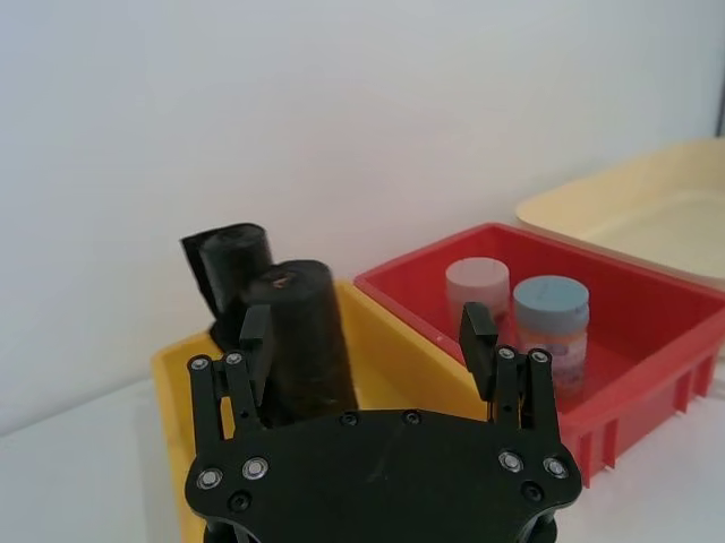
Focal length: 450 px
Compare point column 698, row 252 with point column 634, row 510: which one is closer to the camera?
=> point column 634, row 510
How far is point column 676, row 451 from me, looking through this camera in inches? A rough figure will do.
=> approximately 11 in
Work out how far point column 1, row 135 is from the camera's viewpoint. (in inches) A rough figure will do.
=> approximately 14 in
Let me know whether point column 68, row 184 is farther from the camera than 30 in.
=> nope
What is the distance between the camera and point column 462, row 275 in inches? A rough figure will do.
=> approximately 14 in
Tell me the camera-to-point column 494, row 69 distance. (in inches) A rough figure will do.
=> approximately 21 in
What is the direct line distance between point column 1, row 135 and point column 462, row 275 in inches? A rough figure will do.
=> approximately 15 in
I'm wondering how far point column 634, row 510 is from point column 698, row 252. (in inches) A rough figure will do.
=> approximately 14 in
